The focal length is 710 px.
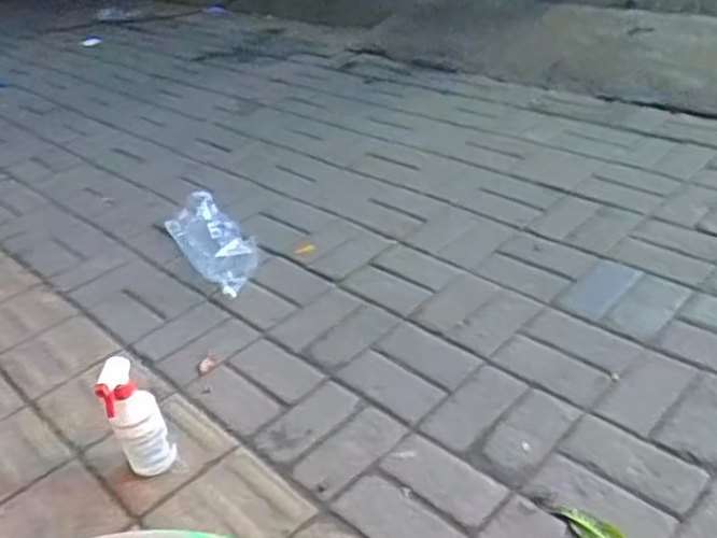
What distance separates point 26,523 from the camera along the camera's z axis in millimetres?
1060

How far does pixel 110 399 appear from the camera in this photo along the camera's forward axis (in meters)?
1.014

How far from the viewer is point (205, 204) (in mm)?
1755

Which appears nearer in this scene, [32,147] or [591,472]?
[591,472]

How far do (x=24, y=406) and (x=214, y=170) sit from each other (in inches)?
36.11

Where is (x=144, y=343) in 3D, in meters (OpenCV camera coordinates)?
(-0.434, 0.152, 1.435)

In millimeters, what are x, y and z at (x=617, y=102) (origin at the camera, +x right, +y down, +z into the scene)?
(795, -511, 2171)

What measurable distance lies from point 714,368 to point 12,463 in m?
1.182

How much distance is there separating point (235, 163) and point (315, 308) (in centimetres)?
79.3

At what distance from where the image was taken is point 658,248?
1.489 metres

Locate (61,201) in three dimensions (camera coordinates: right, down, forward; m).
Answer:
(-0.839, -0.190, 1.998)

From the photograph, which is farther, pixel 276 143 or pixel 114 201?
pixel 276 143

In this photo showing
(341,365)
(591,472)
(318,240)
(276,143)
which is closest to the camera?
(591,472)

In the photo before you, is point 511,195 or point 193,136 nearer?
point 511,195

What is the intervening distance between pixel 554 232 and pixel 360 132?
85.5cm

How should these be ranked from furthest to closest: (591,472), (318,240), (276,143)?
(276,143)
(318,240)
(591,472)

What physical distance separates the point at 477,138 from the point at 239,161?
72.3cm

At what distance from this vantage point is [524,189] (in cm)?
176.9

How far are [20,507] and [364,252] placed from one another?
82.6 cm

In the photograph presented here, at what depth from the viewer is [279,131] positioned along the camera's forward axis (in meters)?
2.303

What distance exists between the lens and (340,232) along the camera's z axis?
1.636 meters

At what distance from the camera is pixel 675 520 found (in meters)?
0.964

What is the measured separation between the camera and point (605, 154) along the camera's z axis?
1.887 m
